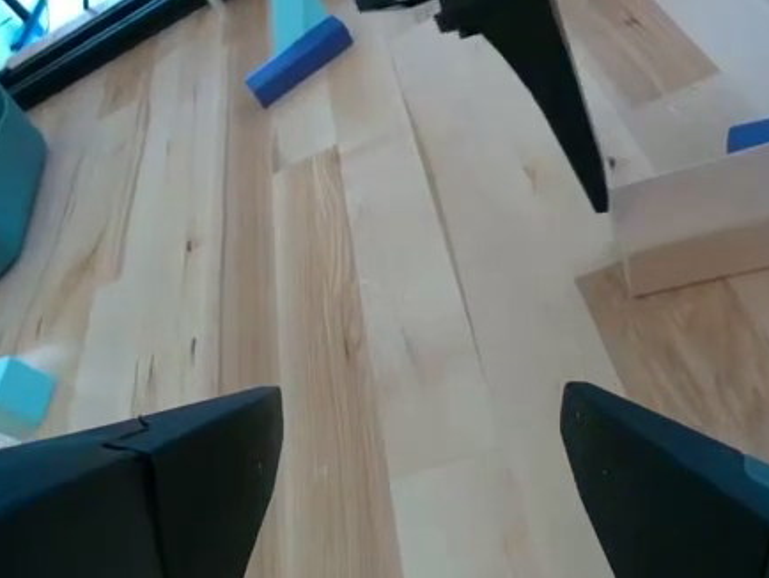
Q: Which way does the cyan cube at pixel column 4, row 403 slide in the picture if it's pulled toward the tan wooden block at pixel column 737, row 215, left or right?
A: Right.
Q: Pick the item nearer the photo's left edge: the tan wooden block at pixel column 737, row 215 or the cyan cube at pixel column 4, row 403?
A: The cyan cube.
Q: At a constant speed, which of the cyan cube at pixel column 4, row 403 or the tan wooden block at pixel column 737, row 215 would the camera reach later if heading straight for it?
A: The cyan cube.
Q: Considering only the cyan cube at pixel column 4, row 403 and the tan wooden block at pixel column 737, row 215, is the tan wooden block at pixel column 737, row 215 in the background or the foreground?
A: The foreground.
